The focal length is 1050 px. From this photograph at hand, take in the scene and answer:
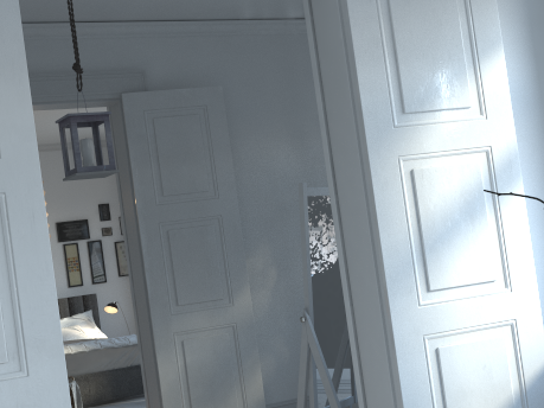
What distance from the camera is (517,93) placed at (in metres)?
4.54

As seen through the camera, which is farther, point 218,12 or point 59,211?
point 59,211

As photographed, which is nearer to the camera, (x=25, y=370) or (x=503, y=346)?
(x=25, y=370)

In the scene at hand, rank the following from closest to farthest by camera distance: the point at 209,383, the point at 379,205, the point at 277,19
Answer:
1. the point at 379,205
2. the point at 209,383
3. the point at 277,19

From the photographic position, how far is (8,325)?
138 inches

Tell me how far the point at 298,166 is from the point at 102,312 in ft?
18.6

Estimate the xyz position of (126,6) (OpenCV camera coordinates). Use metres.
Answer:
(-0.89, -1.21, 6.57)

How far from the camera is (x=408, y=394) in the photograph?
4086 mm

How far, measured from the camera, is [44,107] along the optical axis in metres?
6.87

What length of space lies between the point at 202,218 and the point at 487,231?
120 inches

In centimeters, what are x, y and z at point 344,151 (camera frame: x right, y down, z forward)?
(30, -22, 430)

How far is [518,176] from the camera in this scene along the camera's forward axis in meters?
4.30

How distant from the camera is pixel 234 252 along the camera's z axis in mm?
7008

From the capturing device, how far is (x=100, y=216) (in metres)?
12.6

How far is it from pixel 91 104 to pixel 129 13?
669mm

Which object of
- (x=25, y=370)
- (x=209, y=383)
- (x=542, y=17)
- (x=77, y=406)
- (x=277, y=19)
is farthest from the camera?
(x=77, y=406)

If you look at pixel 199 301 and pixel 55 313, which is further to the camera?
pixel 199 301

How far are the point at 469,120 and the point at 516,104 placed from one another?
1.26 feet

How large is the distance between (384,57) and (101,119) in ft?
6.21

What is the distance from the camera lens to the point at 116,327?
12520mm

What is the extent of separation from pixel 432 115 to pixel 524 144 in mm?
558

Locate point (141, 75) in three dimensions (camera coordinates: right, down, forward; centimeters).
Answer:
(-85, -84, 701)

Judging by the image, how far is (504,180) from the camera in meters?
4.28
